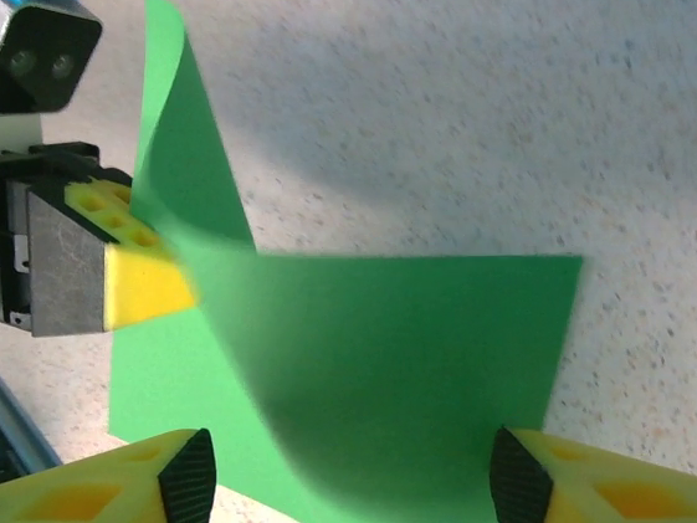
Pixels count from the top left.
**Guess how far the surface at 454,22 is from the lens. (in mm)**
305

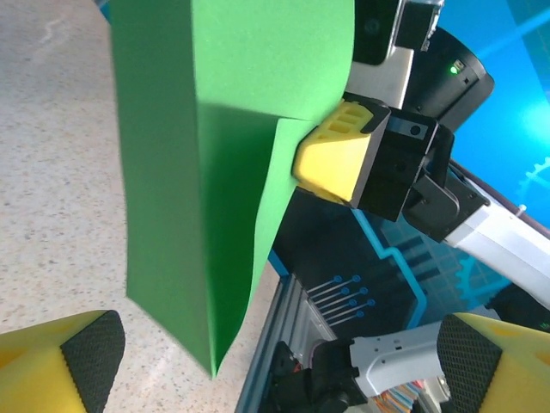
**Guess how far the surface at 235,193 is from the lens. (in mm)**
113

